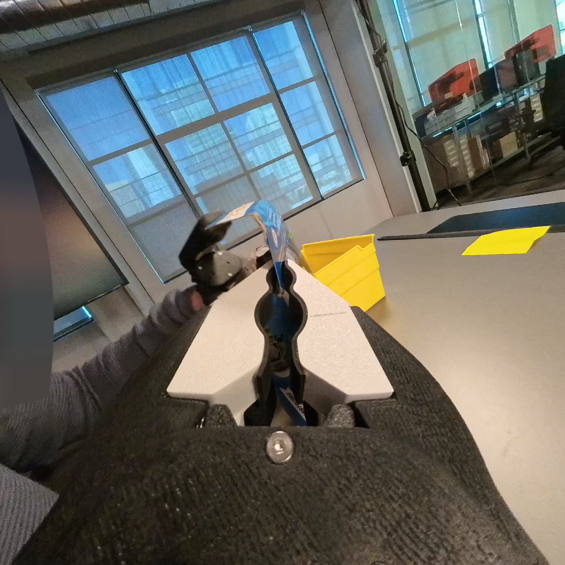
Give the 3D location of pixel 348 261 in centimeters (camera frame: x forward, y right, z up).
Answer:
(33.0, 9.2, 3.0)

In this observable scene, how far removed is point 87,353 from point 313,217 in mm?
2931

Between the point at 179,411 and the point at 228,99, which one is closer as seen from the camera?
the point at 179,411

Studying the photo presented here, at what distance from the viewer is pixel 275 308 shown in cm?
13.2

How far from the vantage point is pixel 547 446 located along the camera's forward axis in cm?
14.3

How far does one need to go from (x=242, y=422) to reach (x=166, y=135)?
10.588ft

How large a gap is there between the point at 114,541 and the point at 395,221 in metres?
0.834

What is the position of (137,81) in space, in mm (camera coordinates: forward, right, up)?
(2426, -1483, 2056)

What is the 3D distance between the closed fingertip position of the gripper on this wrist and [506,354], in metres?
0.214

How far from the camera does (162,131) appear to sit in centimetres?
255.3

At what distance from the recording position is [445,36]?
3.497 m

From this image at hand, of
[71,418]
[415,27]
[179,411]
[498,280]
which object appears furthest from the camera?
[415,27]

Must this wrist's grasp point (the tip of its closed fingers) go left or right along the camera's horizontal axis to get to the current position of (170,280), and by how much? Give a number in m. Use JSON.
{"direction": "left", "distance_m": 1.266}

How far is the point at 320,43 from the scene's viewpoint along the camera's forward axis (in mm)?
2892

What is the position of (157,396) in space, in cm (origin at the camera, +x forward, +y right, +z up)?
(6.4, -3.4, -3.1)

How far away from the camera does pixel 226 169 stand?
280.3 centimetres

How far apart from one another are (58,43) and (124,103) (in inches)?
22.91

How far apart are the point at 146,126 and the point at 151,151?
0.243 m

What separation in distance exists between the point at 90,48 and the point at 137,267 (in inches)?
81.12

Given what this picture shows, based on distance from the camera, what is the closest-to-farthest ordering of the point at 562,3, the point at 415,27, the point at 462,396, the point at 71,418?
the point at 462,396, the point at 71,418, the point at 415,27, the point at 562,3

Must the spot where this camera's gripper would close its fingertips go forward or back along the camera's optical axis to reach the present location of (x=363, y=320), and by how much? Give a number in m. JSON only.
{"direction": "back", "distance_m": 0.064}

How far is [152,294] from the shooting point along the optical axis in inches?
102.93

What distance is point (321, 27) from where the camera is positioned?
2865 millimetres

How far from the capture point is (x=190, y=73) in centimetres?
257.4

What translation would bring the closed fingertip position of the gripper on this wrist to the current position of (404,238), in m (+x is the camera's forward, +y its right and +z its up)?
(0.414, 0.292, 0.092)

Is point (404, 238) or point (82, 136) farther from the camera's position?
point (82, 136)
